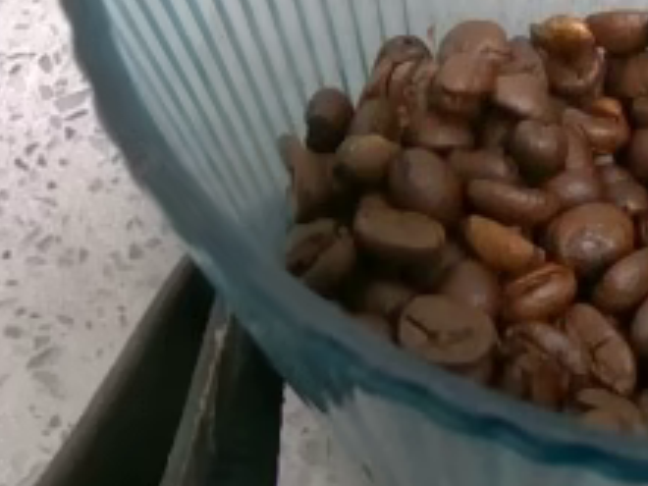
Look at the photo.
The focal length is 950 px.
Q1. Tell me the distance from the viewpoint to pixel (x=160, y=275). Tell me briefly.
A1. Close to 7in.

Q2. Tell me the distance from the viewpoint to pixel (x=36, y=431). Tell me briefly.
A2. Close to 6in.

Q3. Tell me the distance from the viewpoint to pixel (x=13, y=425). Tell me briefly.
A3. Close to 6in.

